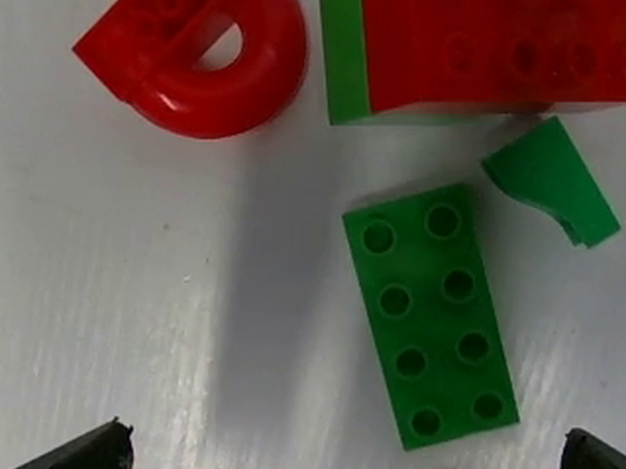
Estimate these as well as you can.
**Question:** On which side should I place a label so it stays clear of the green brick at pixel [417, 252], right or left?
**Answer:** left

**Question:** Should a planner that only sees the left half of the picture be able to grasp the red block at pixel [481, 26]?
**Answer:** no

**Question:** To keep a napkin apart from the green brick at pixel [417, 252], which side of the photo, left or right, should it be placed on?
**Answer:** left

